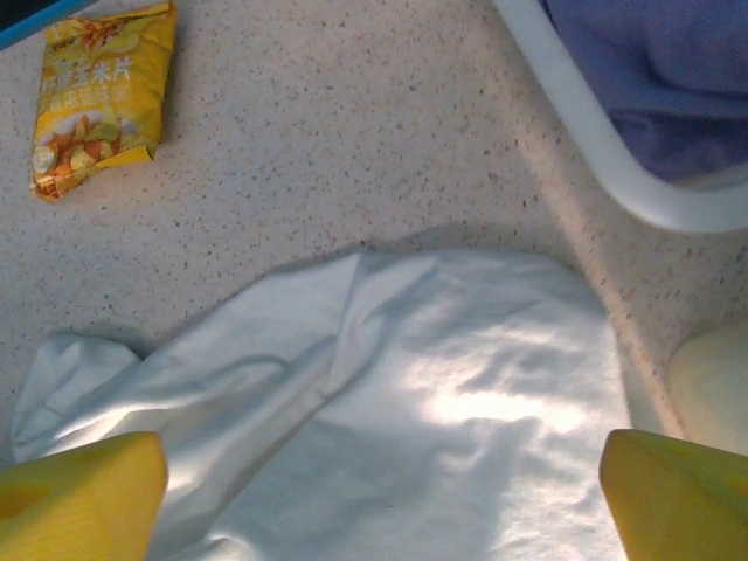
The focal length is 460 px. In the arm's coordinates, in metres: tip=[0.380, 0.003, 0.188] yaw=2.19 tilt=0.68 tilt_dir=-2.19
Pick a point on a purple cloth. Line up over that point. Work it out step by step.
Purple cloth: at (666, 82)
Going straight down, the gripper lands at: (460, 398)
Error right in the image ≈ 0.100 m
Error up in the image ≈ 0.137 m
Image right, in the arm's axes = (cos(yaw), sin(yaw)) = (cos(2.19), sin(2.19)) = (-0.580, 0.814)
Image up, in the arm's axes = (-sin(yaw), cos(yaw)) = (-0.814, -0.580)
Move = error right × image right + error up × image up = 0.100 × (-0.580, 0.814) + 0.137 × (-0.814, -0.580) = (-0.170, 0.002) m
Goal = tip + move = (0.380, 0.003) + (-0.170, 0.002) = (0.210, 0.005) m
Length of the move = √((-0.170)² + 0.002²) = 0.170 m
Lined up before moving (within 0.02 m)? 0.170 ≥ 0.02, so no
